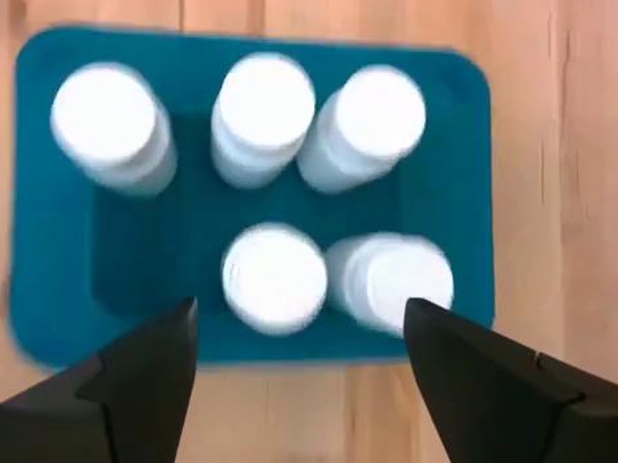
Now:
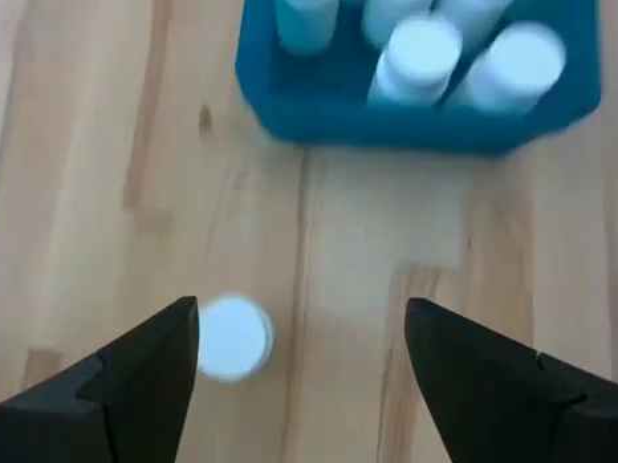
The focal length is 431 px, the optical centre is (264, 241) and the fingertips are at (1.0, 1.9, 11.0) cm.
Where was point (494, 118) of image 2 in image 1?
[377, 331]
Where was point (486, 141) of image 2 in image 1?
[372, 348]
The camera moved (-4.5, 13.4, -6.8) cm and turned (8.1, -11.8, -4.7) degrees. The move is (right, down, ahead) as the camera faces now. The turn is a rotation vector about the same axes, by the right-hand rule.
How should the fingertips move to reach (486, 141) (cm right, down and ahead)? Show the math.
In image 1: (372, 348)
Lens distortion: small
Without the rotation = (372, 348) rotated by (-8.1, 11.8, 4.7) degrees = (468, 441)
Parallax in y = 441 - 141 = 300 px
Pixels from centre = 441 - 241 = 200 px
Depth = (focal length × move down - pixels from centre × move ahead) / parallax = (431 × 13.4 - 200 × (-6.8)) / 300 = (5775.4 - (-1360)) / 300 = 7135.4 / 300 = 23.8 cm
Right of the camera = (x - centre x) × depth / focal length = (486 - 264) × 23.8 / 431 = 12.3 cm
Down from the camera = (y - centre y) × depth / focal length = (141 - 241) × 23.8 / 431 = -5.5 cm
From the fingertips = (right, down, depth) - fingertips = (12.3, -5.5, 23.8) - (1.0, 1.9, 11.0) = (11.3, -7.4, 12.8) cm
Between the fingers? no
